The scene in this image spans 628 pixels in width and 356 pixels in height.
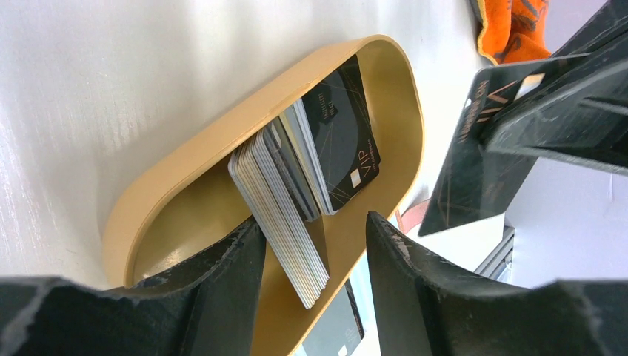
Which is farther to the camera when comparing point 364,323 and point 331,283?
point 364,323

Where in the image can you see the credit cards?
(296, 200)

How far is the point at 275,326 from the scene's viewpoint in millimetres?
161

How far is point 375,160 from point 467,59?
221 millimetres

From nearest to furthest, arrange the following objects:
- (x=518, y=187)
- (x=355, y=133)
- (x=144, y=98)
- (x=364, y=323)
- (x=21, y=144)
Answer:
1. (x=21, y=144)
2. (x=144, y=98)
3. (x=518, y=187)
4. (x=355, y=133)
5. (x=364, y=323)

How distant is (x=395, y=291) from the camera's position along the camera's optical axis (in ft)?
0.299

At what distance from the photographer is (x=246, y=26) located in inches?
6.24

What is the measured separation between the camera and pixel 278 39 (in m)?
0.173

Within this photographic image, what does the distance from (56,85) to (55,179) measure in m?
0.033

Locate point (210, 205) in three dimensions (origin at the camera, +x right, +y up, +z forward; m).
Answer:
(-0.053, -0.013, 0.156)

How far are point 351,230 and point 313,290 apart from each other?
0.053m

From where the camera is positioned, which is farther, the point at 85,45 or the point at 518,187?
the point at 518,187

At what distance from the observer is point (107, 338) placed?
0.043 metres

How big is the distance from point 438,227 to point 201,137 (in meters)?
0.114

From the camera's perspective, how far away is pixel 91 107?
0.118 meters

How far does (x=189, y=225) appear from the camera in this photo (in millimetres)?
150

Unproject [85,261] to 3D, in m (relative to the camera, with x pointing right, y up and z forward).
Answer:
(-0.091, -0.032, 0.123)

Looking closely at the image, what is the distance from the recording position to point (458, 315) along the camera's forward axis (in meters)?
0.051
